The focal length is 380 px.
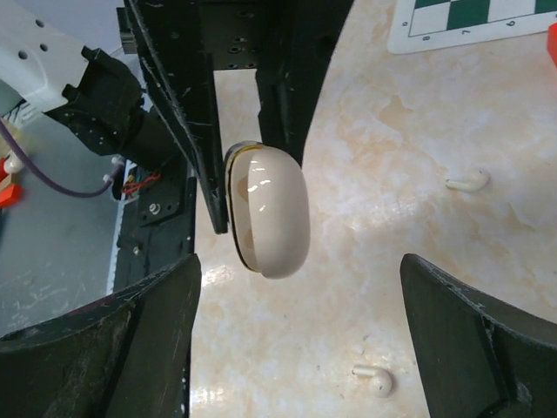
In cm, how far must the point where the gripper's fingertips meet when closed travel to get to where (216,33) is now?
10.0

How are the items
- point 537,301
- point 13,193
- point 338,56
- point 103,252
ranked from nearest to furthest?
point 537,301
point 338,56
point 103,252
point 13,193

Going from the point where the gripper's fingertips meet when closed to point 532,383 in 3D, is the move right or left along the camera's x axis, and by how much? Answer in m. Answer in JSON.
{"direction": "right", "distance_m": 0.034}

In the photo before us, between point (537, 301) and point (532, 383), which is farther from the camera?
point (537, 301)

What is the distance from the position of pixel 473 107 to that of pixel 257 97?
25.4 centimetres

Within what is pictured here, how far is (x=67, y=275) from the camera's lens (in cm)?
52.1

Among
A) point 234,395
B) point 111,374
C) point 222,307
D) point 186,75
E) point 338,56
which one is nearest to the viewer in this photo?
point 111,374

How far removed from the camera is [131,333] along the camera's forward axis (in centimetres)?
9.2

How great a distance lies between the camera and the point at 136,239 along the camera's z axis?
1.548 ft

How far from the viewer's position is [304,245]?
0.143 m

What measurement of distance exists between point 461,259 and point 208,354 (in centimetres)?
24.2

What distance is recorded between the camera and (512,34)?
312 millimetres

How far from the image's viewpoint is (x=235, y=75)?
0.507m

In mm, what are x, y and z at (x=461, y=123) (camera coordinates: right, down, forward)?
(156, -73, 308)

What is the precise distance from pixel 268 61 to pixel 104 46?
681 mm

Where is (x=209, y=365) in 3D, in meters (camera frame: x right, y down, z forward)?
(-0.063, 0.145, 0.353)

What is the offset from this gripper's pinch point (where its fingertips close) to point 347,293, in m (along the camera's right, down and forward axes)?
(0.048, 0.048, 0.158)

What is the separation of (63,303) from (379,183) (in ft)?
1.398

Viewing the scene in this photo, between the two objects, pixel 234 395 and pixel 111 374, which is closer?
pixel 111 374

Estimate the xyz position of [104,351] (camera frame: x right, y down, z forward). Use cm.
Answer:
(-3.6, 2.9, 8.0)

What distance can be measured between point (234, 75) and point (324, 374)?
38.8 centimetres

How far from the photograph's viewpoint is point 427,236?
0.945 feet

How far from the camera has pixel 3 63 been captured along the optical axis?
34.4 cm

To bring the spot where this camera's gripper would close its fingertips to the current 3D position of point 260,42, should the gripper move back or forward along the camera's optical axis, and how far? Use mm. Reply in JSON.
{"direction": "forward", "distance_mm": 18}

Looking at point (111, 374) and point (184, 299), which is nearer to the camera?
point (111, 374)

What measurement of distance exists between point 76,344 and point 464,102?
33.5 cm

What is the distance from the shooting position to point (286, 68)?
13.8cm
